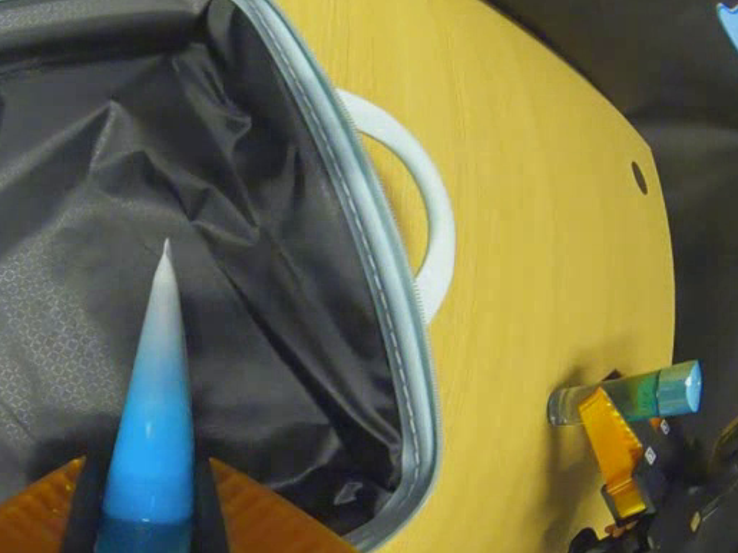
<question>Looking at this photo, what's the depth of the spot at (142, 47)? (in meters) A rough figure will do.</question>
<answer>0.19 meters</answer>
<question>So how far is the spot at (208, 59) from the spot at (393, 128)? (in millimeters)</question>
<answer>107 millimeters</answer>
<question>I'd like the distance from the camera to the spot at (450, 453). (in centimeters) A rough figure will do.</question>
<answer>31 centimeters</answer>
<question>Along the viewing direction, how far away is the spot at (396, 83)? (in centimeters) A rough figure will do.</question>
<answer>33 centimeters</answer>
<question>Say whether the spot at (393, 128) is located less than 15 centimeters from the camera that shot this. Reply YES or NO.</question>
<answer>NO</answer>
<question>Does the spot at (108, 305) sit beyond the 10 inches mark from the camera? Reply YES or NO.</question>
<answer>NO</answer>
